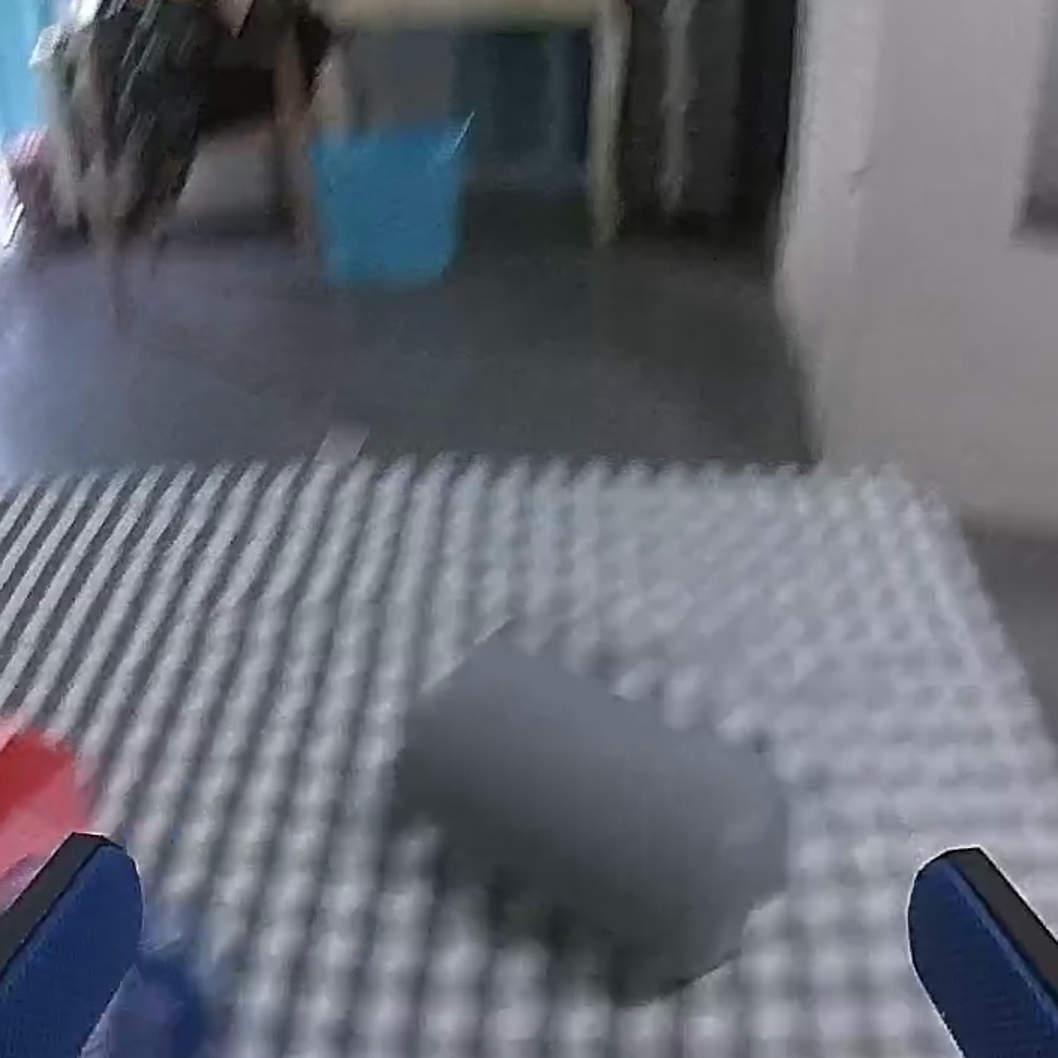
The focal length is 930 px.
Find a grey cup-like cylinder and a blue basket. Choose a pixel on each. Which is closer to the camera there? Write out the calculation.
Grey cup-like cylinder: at (568, 793), depth ≈ 24.0 cm
Blue basket: at (384, 192), depth ≈ 185.5 cm
Comparison: 24.0 < 185.5
Closer to the camera: grey cup-like cylinder
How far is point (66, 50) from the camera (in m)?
2.101
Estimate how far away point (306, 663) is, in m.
0.363
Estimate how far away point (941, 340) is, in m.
1.111
